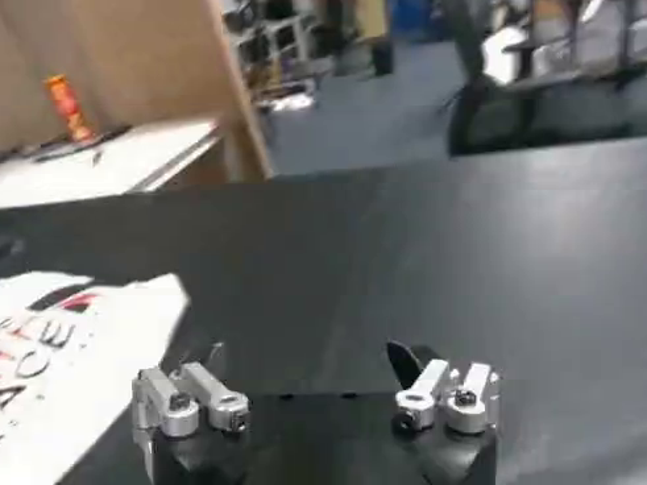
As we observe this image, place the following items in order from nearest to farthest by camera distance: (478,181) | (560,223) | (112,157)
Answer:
(560,223) < (478,181) < (112,157)

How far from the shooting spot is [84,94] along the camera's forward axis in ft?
4.886

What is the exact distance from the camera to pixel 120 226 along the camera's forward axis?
0.662 m

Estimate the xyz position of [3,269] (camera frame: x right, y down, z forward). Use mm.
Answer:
(-484, 41, 605)

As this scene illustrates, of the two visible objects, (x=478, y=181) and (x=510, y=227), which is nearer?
(x=510, y=227)

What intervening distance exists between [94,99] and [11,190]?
0.527m

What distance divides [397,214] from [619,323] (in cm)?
24.9

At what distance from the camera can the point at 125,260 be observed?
551 millimetres

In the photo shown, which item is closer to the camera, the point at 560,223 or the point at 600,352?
the point at 600,352

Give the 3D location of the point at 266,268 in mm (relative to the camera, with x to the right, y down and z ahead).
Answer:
(-62, 28, 460)

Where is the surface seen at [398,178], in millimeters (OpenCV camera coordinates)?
(99, -86, 590)

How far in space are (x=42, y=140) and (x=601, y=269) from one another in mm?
1887

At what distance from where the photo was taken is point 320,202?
0.577 meters

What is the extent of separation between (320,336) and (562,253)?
21.5cm

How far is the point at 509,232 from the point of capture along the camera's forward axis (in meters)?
0.421

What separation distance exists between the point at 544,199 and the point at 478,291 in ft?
0.549

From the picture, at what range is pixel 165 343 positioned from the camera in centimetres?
35.9

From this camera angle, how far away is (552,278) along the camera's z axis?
35.0cm

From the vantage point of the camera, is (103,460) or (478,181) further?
(478,181)

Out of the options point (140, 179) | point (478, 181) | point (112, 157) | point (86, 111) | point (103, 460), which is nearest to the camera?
point (103, 460)

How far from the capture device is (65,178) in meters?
1.096

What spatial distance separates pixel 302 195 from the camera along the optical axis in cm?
61.4

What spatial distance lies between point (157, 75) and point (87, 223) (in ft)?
2.972
